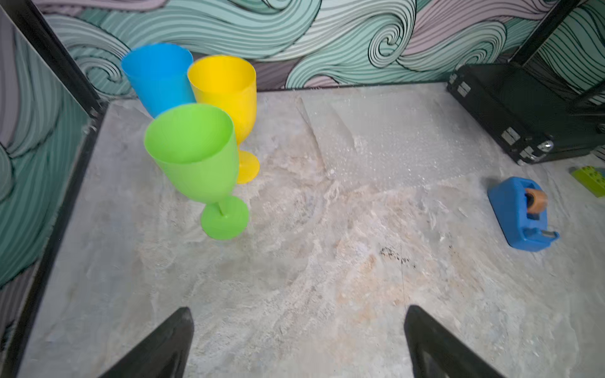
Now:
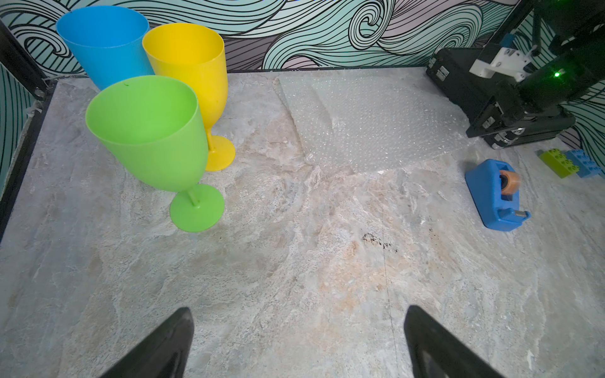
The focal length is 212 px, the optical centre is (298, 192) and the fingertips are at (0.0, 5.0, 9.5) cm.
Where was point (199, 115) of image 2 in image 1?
[234, 137]
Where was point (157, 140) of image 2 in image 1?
[199, 161]
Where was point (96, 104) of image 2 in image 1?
[151, 129]
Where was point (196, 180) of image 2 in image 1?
[227, 194]
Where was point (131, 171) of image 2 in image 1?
[174, 185]
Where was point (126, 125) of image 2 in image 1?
[172, 146]
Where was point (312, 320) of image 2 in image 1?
[329, 329]
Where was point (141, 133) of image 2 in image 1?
[184, 154]
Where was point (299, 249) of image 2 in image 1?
[317, 260]
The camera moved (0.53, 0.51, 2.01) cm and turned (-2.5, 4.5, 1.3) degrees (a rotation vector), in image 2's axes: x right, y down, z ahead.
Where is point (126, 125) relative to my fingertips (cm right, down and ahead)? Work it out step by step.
In image 1: (172, 146)
Lens distortion: small
Corrected for the turn = (172, 146) rotated by (2.5, -4.5, -1.3) degrees = (146, 137)
Disparity in x = 146 - 126 = 20 px
Pixels from centre = 146 - 298 = -152 px
Depth = (focal length * move right - pixels from centre * move ahead) / disparity = (212 * 0.53 - (-152) * 2.01) / 20 = (112.36 - (-305.52)) / 20 = 417.88 / 20 = 20.9 cm
Right of the camera ≈ -17.0 cm
Down from the camera ≈ -6.2 cm
From the fingertips = (right, down, depth) - fingertips = (-17.0, -6.2, 20.9) - (0.0, 5.0, 9.5) = (-17.0, -11.2, 11.4) cm
Would the fingertips close on that exact spot? no
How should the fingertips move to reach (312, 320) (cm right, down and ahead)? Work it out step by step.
In image 1: (329, 329)
Lens distortion: small
Corrected for the turn = (329, 329) rotated by (2.5, -4.5, -1.3) degrees = (314, 315)
Disparity in y = 315 - 320 = -5 px, too small to triangulate
Depth by eye ≈ 26.8 cm
Right of the camera ≈ 1.8 cm
Down from the camera ≈ 15.1 cm
From the fingertips = (right, down, depth) - fingertips = (1.8, 15.1, 26.8) - (0.0, 5.0, 9.5) = (1.8, 10.1, 17.3) cm
Would the fingertips close on that exact spot? no
